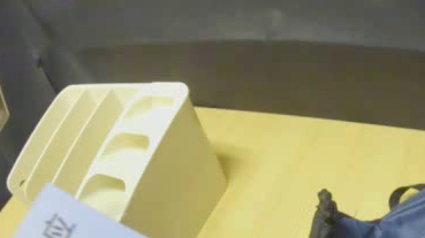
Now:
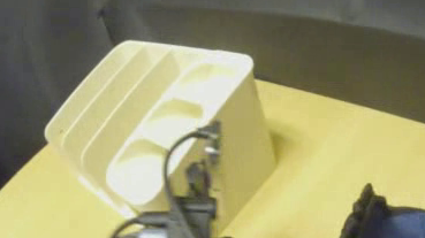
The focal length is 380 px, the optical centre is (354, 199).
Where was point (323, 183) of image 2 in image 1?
[272, 194]
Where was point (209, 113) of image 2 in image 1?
[154, 142]
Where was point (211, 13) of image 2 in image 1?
[143, 48]
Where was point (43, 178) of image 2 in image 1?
[12, 228]
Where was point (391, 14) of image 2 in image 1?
[308, 25]
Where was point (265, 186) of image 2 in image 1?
[220, 204]
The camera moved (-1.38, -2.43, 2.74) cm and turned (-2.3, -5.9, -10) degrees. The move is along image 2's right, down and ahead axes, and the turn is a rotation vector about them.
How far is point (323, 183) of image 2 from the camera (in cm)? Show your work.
In image 1: (272, 194)
Lens distortion: small
Without the rotation = (272, 194) rotated by (2.3, 5.9, 10) degrees = (315, 168)
Parallax in y = 168 - 183 = -15 px
Pixels from centre = 168 - 199 = -31 px
Depth = (focal length * move down - pixels from centre * move ahead) / parallax = (380 * (-2.43) - (-31) * 2.74) / (-15) = (-923.4 - (-84.94)) / (-15) = -838.46 / (-15) = 55.9 cm
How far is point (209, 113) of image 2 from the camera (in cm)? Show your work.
In image 1: (154, 142)
Lens distortion: too large to triangulate
Depth by eye ≈ 40.2 cm
